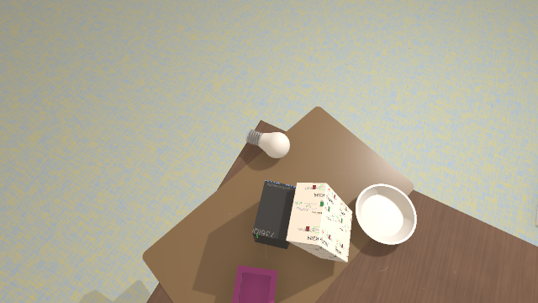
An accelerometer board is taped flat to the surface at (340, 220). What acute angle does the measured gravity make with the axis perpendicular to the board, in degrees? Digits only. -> 59
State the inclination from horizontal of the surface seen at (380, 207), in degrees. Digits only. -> 0
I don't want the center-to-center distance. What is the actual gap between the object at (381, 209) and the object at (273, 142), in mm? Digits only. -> 142
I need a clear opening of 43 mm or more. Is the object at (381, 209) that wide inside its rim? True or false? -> true
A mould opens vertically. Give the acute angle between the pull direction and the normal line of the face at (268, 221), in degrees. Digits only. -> 0
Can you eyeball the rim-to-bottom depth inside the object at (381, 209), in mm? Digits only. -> 16
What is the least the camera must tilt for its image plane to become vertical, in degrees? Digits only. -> 65
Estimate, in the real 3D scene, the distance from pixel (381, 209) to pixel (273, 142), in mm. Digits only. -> 216
